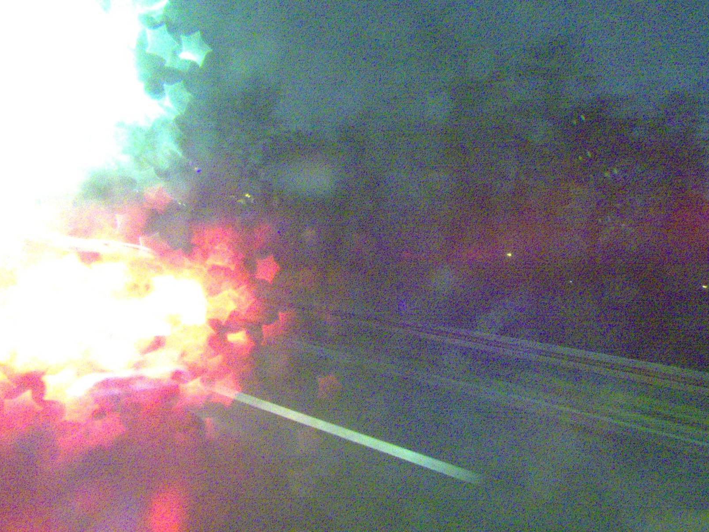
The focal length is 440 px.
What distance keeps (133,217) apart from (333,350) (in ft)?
95.2

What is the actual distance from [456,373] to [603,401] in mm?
2271

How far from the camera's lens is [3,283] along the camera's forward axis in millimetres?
3396

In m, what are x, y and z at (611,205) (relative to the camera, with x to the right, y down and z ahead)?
(8.62, -1.93, 15.18)

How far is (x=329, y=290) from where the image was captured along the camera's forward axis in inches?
792

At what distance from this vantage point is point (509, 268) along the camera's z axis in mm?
12782

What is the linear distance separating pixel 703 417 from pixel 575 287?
7.54m

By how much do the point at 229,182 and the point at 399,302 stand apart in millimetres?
8212

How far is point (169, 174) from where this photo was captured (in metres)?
12.3

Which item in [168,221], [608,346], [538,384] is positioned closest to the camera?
[538,384]

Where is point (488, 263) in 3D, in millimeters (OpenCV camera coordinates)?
(4012, -70, 13357)

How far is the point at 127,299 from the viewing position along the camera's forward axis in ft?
9.83

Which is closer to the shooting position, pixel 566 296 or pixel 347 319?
pixel 347 319

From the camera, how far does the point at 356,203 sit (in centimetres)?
2316

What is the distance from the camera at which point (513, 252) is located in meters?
15.7

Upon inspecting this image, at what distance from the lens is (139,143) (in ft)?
45.6

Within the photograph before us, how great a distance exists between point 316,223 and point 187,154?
29.9 ft

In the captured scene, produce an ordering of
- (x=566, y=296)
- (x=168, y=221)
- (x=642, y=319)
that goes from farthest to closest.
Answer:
(x=168, y=221)
(x=566, y=296)
(x=642, y=319)

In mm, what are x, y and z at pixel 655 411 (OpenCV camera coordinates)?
(4614, 2150, 6892)

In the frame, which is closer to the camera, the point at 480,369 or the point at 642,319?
the point at 480,369

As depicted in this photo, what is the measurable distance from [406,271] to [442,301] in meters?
1.92

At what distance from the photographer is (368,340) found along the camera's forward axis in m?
10.1
